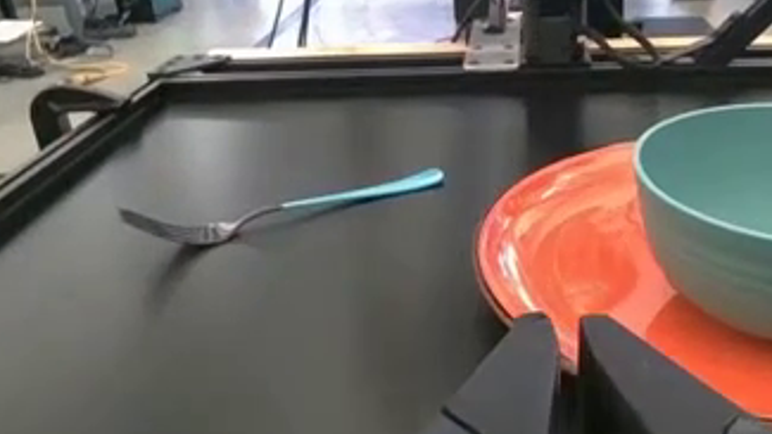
Query: Trading the positions of the teal handle at x=428, y=179 and the fork at x=217, y=233, which of them, the fork at x=217, y=233 or the teal handle at x=428, y=179, moves to the right? Answer in JSON.
Result: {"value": "the fork"}
Query: In the camera view, does sliding the fork at x=217, y=233 toward the teal handle at x=428, y=179 mean moving it left or right? Answer in JSON.
Result: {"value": "right"}
